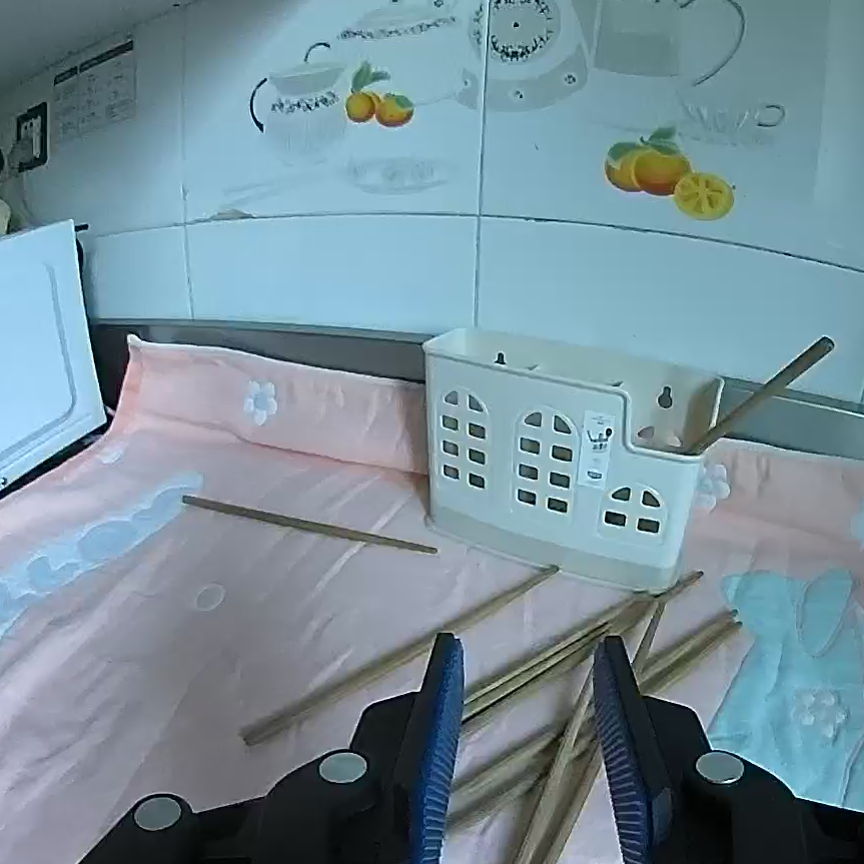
Prompt: State whether the pink towel seen at (74, 620) lies to the right or left of the white holder seen at (555, 460) as seen in the image.
Response: Left.

Prompt: width of the white holder seen at (555, 460) less than 9 cm? Answer yes or no.
Response: No.

Prompt: Image-space vertical direction needed to move the pink towel seen at (74, 620) onto the white holder seen at (555, 460): up or down?
Response: Up.

